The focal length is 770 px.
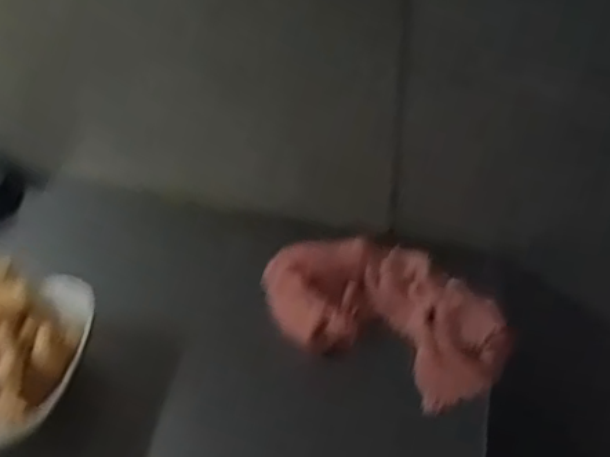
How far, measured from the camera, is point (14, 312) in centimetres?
54.7

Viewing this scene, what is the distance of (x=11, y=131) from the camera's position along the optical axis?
0.744 meters

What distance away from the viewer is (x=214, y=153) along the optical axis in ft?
2.526

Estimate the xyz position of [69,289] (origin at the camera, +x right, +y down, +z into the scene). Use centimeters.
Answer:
(-16.7, 4.6, 57.5)

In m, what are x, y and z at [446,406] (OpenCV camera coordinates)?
(0.105, 0.132, 0.551)

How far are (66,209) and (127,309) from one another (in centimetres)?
11.1

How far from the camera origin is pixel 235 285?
0.737m

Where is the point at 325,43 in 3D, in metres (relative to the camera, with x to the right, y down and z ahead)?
(0.020, -0.156, 0.682)

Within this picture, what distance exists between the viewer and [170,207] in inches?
29.39

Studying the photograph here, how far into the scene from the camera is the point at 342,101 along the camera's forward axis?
0.715 meters

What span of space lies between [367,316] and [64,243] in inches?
12.67

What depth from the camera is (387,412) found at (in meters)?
0.561

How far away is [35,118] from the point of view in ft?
2.393

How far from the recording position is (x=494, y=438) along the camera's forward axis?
72.6 centimetres

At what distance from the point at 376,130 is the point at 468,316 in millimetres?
218

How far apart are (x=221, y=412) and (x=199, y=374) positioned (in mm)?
34

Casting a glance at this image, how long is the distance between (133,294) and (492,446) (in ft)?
1.240
